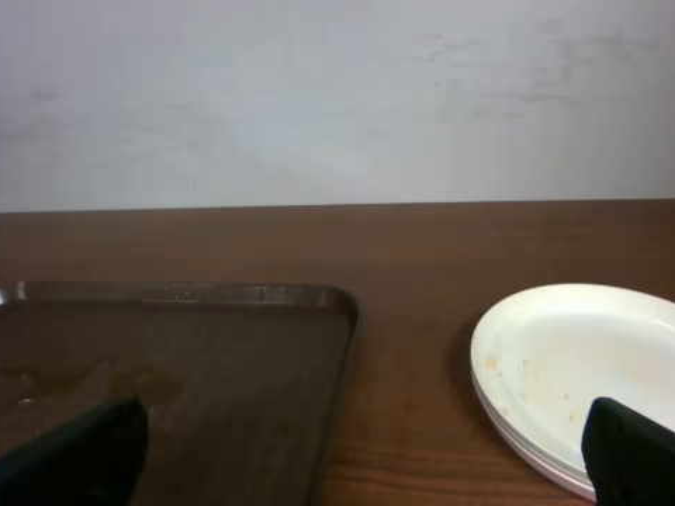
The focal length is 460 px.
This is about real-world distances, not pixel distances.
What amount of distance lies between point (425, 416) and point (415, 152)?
0.374 metres

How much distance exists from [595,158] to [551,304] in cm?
28.6

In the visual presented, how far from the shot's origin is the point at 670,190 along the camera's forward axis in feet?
1.794

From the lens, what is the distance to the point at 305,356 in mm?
370

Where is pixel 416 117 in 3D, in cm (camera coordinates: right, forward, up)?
(10.0, 56.5, 17.0)

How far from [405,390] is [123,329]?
0.269m

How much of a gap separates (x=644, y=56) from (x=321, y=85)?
0.373 metres

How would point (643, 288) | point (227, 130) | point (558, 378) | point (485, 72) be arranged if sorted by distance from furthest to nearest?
1. point (227, 130)
2. point (485, 72)
3. point (643, 288)
4. point (558, 378)

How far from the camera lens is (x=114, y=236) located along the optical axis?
0.620m

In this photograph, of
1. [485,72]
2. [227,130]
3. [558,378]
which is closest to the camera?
[558,378]

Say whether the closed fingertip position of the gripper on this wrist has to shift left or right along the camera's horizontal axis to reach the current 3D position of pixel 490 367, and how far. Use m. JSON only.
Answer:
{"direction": "right", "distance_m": 0.101}

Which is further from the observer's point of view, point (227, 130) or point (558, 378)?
point (227, 130)

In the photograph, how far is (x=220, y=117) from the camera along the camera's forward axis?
61.3 centimetres

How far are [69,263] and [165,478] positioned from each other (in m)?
0.376

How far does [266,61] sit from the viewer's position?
568 millimetres

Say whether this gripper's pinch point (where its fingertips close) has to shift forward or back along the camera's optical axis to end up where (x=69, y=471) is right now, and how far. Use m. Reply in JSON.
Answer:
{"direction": "back", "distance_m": 0.020}

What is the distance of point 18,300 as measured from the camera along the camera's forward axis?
19.59 inches

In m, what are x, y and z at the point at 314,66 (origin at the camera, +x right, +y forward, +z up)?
(-0.028, 0.560, 0.229)

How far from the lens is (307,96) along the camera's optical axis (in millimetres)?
578

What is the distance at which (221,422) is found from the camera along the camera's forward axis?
320 mm

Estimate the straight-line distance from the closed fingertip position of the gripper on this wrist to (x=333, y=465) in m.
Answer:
0.208

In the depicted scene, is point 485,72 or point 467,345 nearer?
point 467,345

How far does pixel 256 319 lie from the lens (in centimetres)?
42.3

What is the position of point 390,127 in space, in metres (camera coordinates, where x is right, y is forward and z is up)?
(0.068, 0.578, 0.160)

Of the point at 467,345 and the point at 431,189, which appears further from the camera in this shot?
the point at 431,189

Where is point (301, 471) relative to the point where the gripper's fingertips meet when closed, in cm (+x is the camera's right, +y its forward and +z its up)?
(-2.7, 18.4, -9.9)

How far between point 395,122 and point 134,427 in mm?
533
